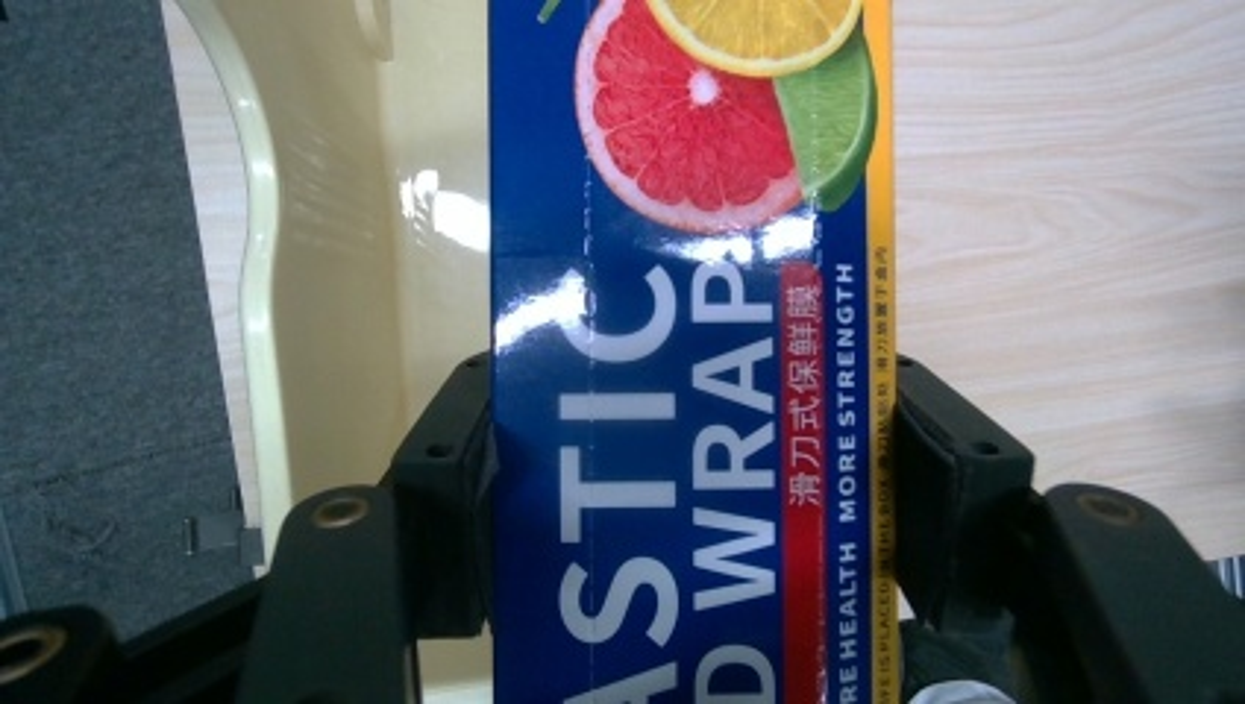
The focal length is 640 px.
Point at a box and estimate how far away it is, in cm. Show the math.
Position in the image: (694, 177)
Endpoints: (495, 352), (892, 349)
Size in the image = √((892 - 495)² + (352 - 349)²) = 397 px
True size ≈ 5.2 cm
Distance = focal length · true size / size in the image = 640 · 5.2 / 397 = 8.4 cm
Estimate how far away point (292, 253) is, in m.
0.217
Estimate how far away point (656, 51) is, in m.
0.082
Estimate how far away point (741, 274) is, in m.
0.083
